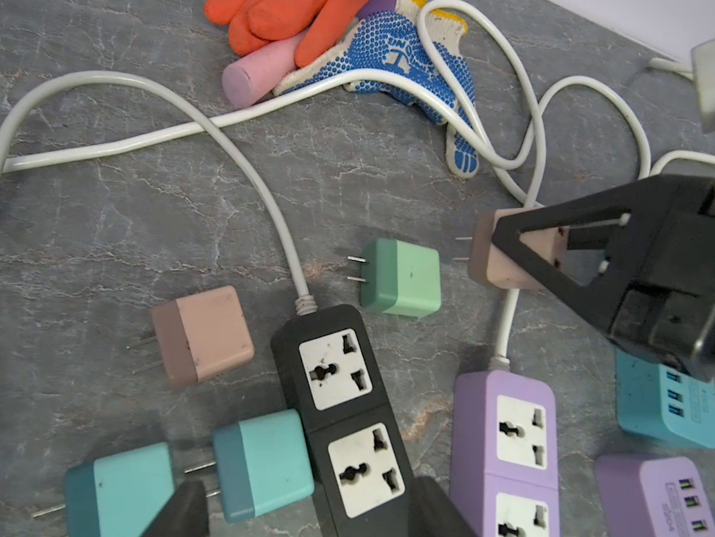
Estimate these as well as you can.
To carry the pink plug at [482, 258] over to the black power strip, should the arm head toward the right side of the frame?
no
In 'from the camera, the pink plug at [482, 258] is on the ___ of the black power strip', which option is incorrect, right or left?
left
